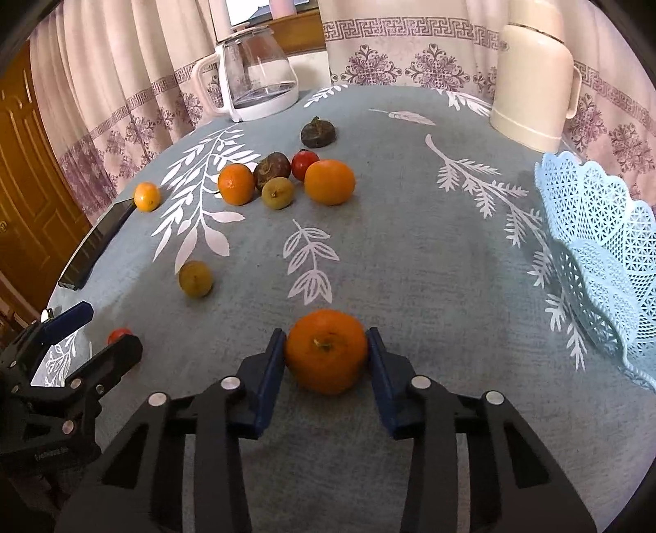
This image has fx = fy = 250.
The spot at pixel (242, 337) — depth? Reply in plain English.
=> Estimated at 14.0 cm.
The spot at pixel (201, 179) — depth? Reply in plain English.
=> Estimated at 28.1 cm.
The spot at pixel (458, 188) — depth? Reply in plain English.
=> Estimated at 19.0 cm.
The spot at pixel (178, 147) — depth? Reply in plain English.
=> Estimated at 38.1 cm.
